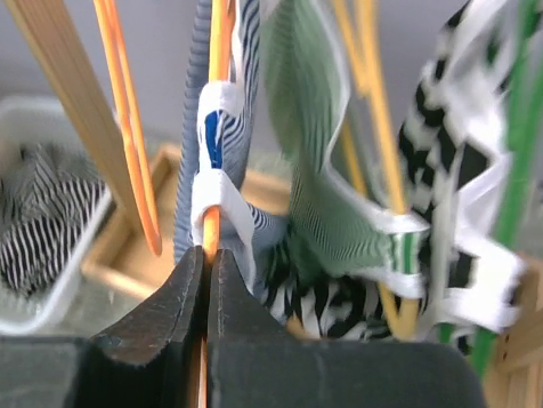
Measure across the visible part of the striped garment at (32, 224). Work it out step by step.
True span ~ 22.0 cm
Opposite edges: (3, 281), (70, 153)
Span in pixels = sqrt((70 - 3)**2 + (281 - 153)**2) = 144 px
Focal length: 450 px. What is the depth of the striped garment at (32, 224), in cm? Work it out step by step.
Depth = focal length * true span / span in pixels = 450 * 22.0 / 144 = 68.8 cm
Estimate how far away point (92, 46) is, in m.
0.646
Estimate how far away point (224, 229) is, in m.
0.156
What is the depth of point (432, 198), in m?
0.337
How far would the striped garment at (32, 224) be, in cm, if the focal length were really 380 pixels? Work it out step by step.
Depth = focal length * true span / span in pixels = 380 * 22.0 / 144 = 58.1 cm
